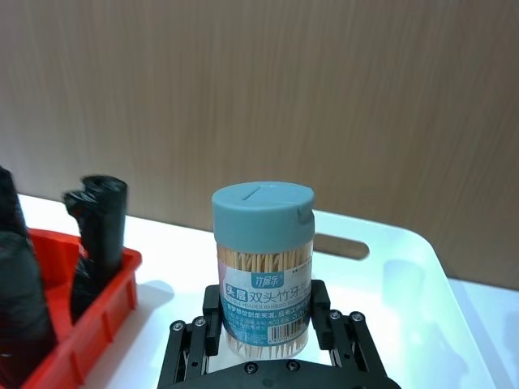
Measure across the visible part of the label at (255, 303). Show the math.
Real size ≈ 3.9 cm
Opposite edges: (222, 304), (309, 302)
Size in the image = √((309 - 222)² + (304 - 302)²) = 87 px
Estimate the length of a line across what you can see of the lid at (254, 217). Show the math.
Real size ≈ 4.1 cm
Opposite edges: (213, 217), (313, 217)
Size in the image = 313 - 213 = 100 px
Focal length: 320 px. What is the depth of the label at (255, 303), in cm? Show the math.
Distance = focal length × real size / size in the image = 320 × 3.9 / 87 = 14.3 cm
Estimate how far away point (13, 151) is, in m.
0.543
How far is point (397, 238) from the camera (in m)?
0.381
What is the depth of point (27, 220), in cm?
51.8
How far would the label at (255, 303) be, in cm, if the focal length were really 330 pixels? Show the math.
Distance = focal length × real size / size in the image = 330 × 3.9 / 87 = 14.8 cm
